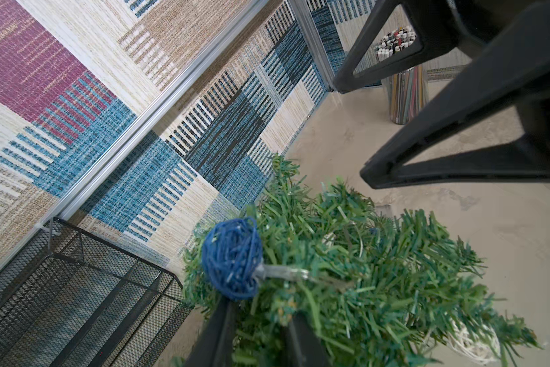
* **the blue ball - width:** 23 millimetres
